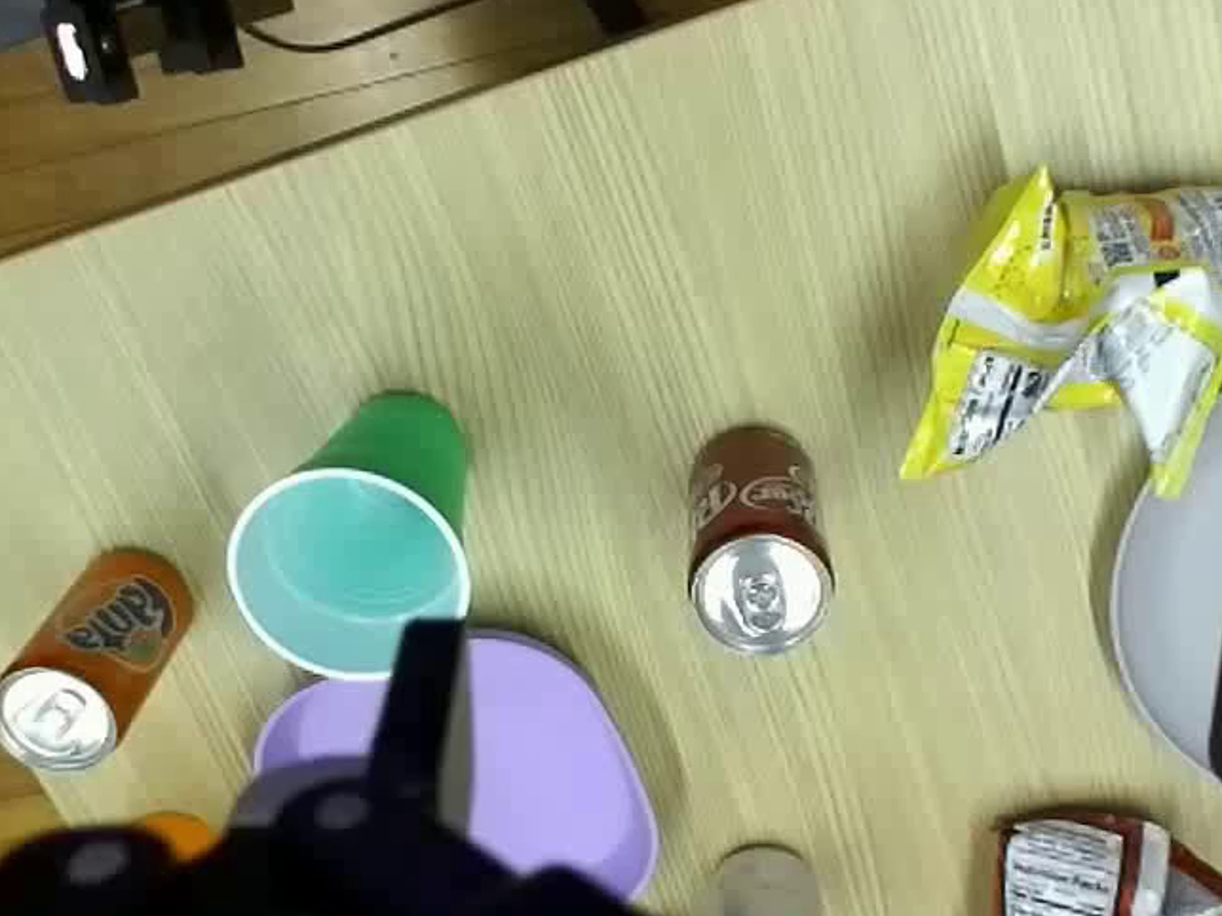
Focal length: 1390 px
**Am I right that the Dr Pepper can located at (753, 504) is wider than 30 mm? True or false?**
true

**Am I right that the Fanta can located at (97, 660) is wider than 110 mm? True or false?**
false

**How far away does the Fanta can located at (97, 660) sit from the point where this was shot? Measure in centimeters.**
I'd say 60 cm.

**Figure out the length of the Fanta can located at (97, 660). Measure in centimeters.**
11 cm.

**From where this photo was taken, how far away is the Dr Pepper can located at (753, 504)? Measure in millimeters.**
About 552 mm.

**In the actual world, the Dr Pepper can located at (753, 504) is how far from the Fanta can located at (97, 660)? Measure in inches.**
They're about 11 in apart.

